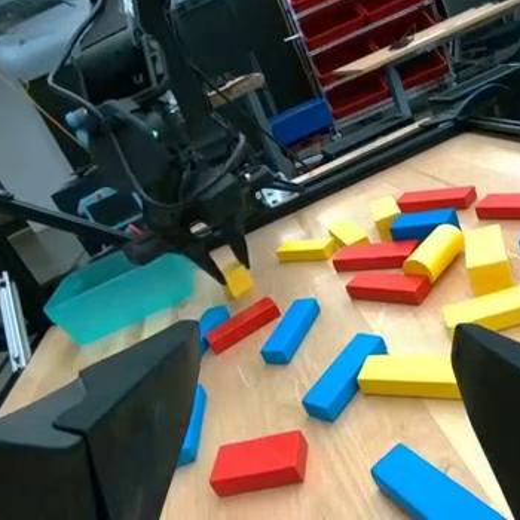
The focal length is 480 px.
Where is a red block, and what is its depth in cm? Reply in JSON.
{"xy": [260, 462], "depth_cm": 30.3}
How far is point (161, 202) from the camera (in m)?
0.467
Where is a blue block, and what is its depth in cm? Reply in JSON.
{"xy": [330, 395], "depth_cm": 33.3}
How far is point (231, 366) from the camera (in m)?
0.442
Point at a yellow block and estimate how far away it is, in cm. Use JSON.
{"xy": [415, 376], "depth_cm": 31.3}
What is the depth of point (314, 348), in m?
0.415
